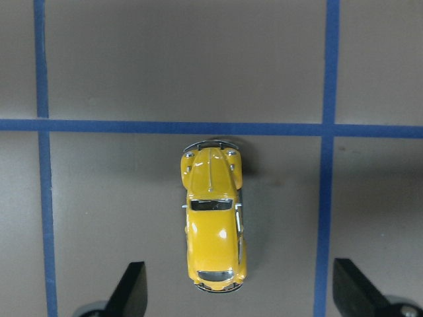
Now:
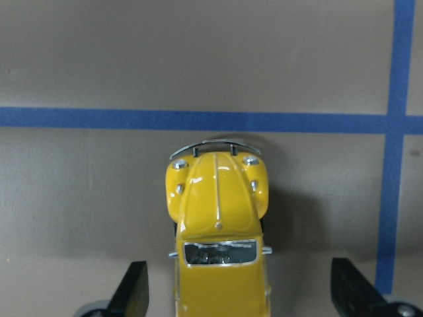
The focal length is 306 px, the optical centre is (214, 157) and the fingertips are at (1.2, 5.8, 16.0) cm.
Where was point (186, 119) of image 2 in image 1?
[193, 127]
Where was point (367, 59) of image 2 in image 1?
[307, 88]
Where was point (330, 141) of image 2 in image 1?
[285, 140]
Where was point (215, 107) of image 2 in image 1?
[211, 120]
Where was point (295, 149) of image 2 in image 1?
[263, 145]
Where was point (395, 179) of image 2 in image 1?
[329, 165]
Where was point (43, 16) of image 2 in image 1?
[108, 66]
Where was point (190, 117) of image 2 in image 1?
[196, 126]
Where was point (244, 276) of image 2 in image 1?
[224, 217]
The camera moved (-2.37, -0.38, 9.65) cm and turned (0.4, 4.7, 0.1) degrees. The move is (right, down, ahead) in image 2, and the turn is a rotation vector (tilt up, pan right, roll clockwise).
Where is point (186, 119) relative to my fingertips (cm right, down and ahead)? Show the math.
Match in image 1: (193, 127)
Lens distortion: small
Without the rotation = (193, 127) rotated by (-0.4, -4.7, -0.1) degrees = (168, 129)
Disparity in x = 168 - 186 = -18 px
Pixels from centre = 168 - 214 = -46 px
Depth = (focal length * move right - pixels from centre * move ahead) / disparity = (306 * (-2.37) - (-46) * 9.65) / (-18) = (-725.22 - (-443.9)) / (-18) = -281.32 / (-18) = 15.6 cm
Right of the camera = (x - centre x) * depth / focal length = (186 - 214) * 15.6 / 306 = -1.4 cm
Down from the camera = (y - centre y) * depth / focal length = (119 - 157) * 15.6 / 306 = -1.9 cm
Offset = (right, down, depth) - fingertips = (-1.4, -1.9, 15.6) - (1.2, 5.8, 16.0) = (-2.6, -7.7, -0.4) cm
Would closing now pinch that exact spot? no
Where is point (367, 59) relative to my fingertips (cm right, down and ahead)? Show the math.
Match in image 1: (307, 88)
Lens distortion: small
Without the rotation = (307, 88) rotated by (-0.4, -4.7, -0.1) degrees = (280, 92)
Disparity in x = 280 - 367 = -87 px
Pixels from centre = 280 - 214 = 66 px
Depth = (focal length * move right - pixels from centre * move ahead) / disparity = (306 * (-2.37) - 66 * 9.65) / (-87) = (-725.22 - 636.9) / (-87) = -1362.12 / (-87) = 15.7 cm
Right of the camera = (x - centre x) * depth / focal length = (367 - 214) * 15.7 / 306 = 7.8 cm
Down from the camera = (y - centre y) * depth / focal length = (59 - 157) * 15.7 / 306 = -5.0 cm
Offset = (right, down, depth) - fingertips = (7.8, -5.0, 15.7) - (1.2, 5.8, 16.0) = (6.6, -10.8, -0.3) cm
Would closing now pinch that exact spot? no
